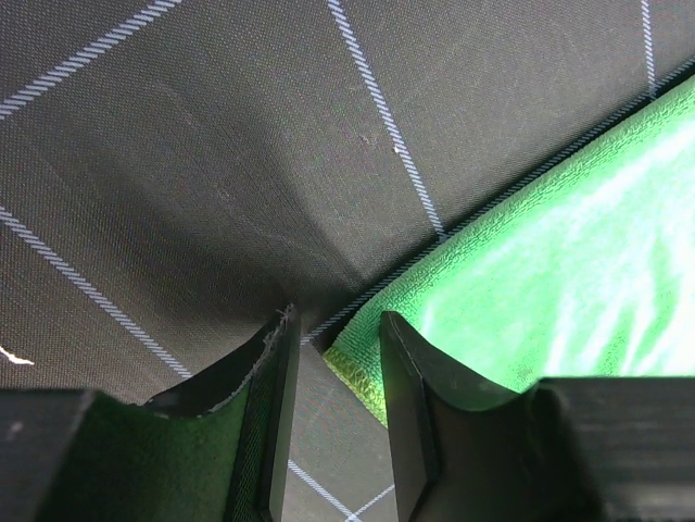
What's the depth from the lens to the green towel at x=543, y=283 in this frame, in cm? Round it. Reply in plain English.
The distance between the lens and the green towel at x=543, y=283 is 18 cm.
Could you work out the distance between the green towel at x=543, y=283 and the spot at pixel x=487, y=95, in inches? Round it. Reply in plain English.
Straight-line distance, the green towel at x=543, y=283 to the spot at pixel x=487, y=95: 3 in.
